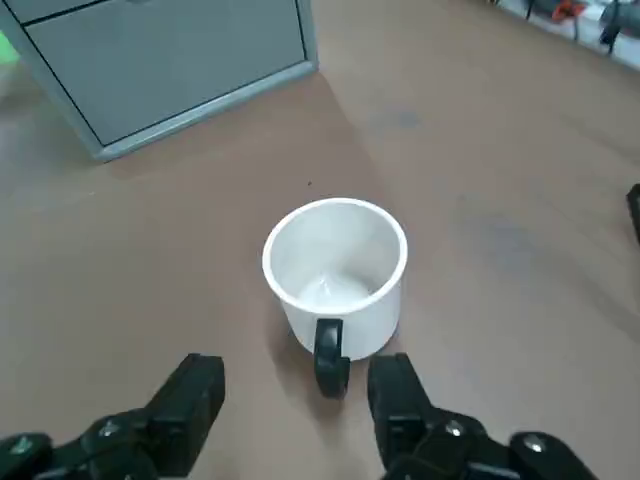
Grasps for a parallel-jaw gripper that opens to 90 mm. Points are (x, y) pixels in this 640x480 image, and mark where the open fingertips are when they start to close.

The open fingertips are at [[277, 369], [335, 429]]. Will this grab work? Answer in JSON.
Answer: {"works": false, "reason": "slips"}

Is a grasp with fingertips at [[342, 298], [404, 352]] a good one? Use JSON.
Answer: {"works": true}

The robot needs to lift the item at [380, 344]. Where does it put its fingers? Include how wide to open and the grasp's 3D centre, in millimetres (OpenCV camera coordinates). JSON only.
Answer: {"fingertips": [[350, 296], [413, 340]], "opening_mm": 50, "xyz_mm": [36, 47, 248]}

